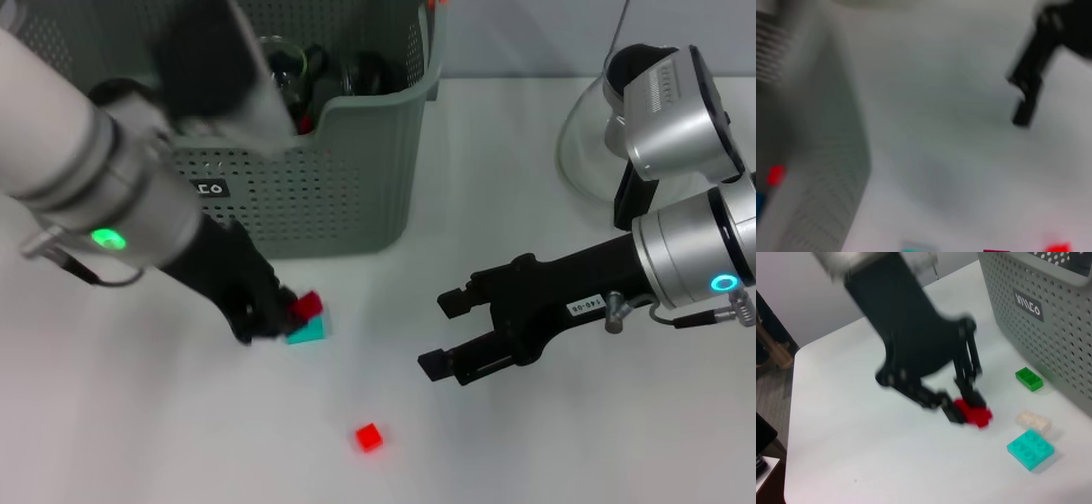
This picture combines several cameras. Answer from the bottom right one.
The scene depth at the green brick located at column 1028, row 379 is 37.0 centimeters.
From the lens, the cream brick located at column 1033, row 422 is about 33.0 centimeters away.
The surface at column 895, row 479 lies at roughly 34.9 centimeters from the camera.
The scene depth at the surface at column 1067, row 355 is 28.9 centimeters.
The camera is separated from the surface at column 781, row 361 by 230.1 centimeters.
Looking through the camera, the surface at column 868, row 378 is about 51.4 centimeters away.
Along the camera's viewing axis, the surface at column 874, row 346 is 58.1 centimeters out.
